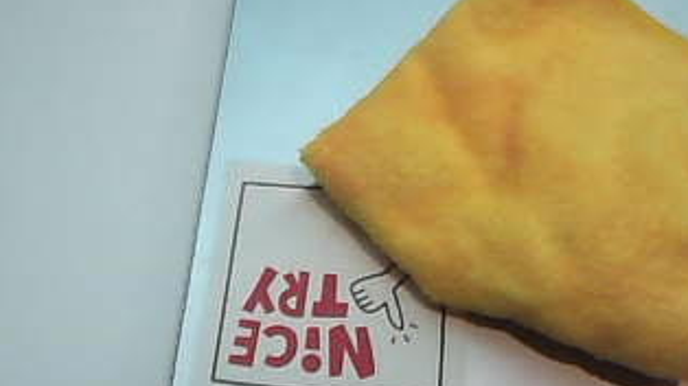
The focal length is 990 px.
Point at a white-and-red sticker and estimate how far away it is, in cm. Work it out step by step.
Location: (323, 314)
Edges: (223, 279), (423, 299)
Apparent size = √((423 − 223)² + (299 − 279)²) = 201 px
True size ≈ 7.1 cm
Distance from the camera = focal length × true size ÷ apparent size = 990 × 7.1 ÷ 201 = 35.0 cm
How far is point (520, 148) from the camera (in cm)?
34.3
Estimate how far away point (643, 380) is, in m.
0.33
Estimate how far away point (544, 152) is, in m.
0.34
